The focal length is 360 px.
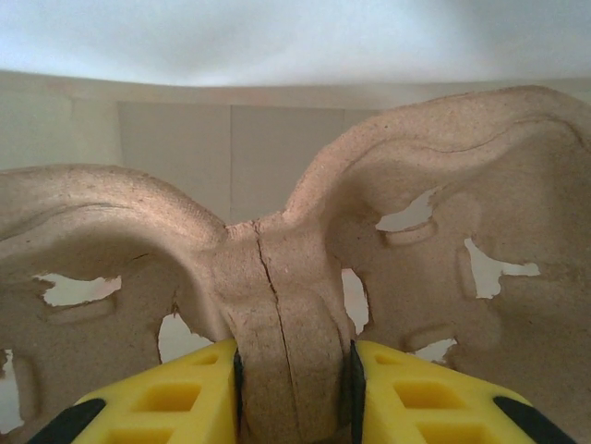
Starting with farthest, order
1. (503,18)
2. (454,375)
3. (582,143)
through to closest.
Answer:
(503,18) > (582,143) > (454,375)

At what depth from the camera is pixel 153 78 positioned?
0.708ft

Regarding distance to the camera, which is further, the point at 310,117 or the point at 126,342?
the point at 310,117

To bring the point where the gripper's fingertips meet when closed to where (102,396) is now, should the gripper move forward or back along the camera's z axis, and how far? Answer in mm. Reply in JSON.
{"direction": "back", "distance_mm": 28}

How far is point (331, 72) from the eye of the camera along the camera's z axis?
220mm

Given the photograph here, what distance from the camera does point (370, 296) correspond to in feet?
0.389

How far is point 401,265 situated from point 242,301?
6.0 centimetres

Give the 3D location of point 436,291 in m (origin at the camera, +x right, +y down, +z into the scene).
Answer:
(0.049, 0.023, 0.122)

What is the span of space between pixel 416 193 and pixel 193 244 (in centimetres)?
6.7

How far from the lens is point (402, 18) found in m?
0.213

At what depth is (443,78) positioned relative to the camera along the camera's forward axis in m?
0.224

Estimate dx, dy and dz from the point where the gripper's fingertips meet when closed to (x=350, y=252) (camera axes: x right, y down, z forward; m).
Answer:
(0.018, -0.025, 0.025)

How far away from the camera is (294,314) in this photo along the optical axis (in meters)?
0.081

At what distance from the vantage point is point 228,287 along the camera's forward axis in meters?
0.083

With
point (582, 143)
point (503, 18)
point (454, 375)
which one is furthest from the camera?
point (503, 18)

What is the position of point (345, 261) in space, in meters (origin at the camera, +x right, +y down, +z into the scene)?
(0.018, 0.012, 0.117)

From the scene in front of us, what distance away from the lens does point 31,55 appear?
8.19 inches

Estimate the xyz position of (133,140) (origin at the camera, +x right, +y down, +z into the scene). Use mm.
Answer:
(-99, -52, 226)

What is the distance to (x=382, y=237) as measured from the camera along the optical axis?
119mm

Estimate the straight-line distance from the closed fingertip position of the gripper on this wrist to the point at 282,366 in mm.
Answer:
15

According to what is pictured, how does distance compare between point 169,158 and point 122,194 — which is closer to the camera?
point 122,194

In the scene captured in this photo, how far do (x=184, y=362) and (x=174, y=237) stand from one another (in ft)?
0.091

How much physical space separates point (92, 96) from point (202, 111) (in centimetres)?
6.6

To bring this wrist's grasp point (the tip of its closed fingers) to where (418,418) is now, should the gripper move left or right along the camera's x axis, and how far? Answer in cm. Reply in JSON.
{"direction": "right", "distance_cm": 1.9}

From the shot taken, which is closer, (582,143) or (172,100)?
(582,143)

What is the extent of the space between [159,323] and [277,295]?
2.08 inches

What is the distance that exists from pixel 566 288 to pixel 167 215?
0.408 feet
